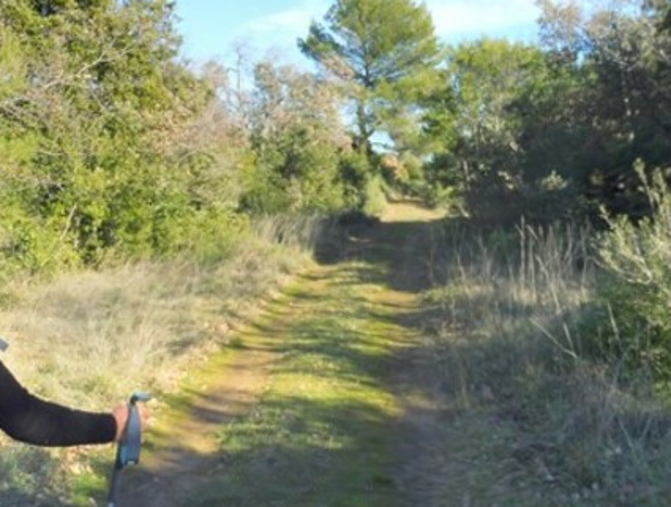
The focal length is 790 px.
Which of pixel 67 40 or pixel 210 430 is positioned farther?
pixel 67 40

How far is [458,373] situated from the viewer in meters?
7.90

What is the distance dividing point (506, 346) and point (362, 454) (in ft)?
8.81

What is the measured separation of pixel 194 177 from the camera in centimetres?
1715

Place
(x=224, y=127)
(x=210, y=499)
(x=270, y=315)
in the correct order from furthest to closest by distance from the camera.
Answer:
(x=224, y=127), (x=270, y=315), (x=210, y=499)

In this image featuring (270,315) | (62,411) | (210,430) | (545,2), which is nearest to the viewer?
(62,411)

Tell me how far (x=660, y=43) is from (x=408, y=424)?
27.0ft

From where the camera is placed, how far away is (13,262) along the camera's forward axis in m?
12.0

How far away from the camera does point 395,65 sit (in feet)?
129

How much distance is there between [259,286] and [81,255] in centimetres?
342

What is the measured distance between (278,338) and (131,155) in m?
6.15

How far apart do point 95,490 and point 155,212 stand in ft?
35.6

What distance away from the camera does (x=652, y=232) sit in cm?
703

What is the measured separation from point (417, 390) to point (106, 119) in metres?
8.97

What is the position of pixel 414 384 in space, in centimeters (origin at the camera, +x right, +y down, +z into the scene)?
(80, 133, 799)

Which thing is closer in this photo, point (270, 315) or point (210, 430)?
point (210, 430)

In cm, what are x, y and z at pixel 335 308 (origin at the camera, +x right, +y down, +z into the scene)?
(0, 87, 1237)

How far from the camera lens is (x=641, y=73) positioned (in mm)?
12591

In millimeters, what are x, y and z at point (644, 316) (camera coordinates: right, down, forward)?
(2541, 522, 6528)

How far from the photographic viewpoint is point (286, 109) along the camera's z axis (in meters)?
25.6

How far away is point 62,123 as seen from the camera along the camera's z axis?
13.4 meters

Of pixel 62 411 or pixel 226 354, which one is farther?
pixel 226 354

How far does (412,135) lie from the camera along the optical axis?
38870 millimetres
